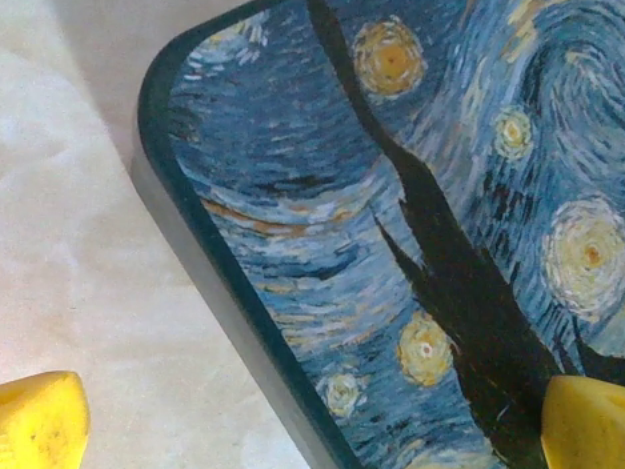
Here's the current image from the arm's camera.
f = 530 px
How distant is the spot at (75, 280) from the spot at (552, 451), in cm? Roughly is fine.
11 cm
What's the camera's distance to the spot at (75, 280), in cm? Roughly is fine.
13 cm
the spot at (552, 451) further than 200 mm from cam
no
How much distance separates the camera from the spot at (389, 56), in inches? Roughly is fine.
3 in
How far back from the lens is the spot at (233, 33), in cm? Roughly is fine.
8 cm
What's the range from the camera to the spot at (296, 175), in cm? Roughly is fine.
8 cm
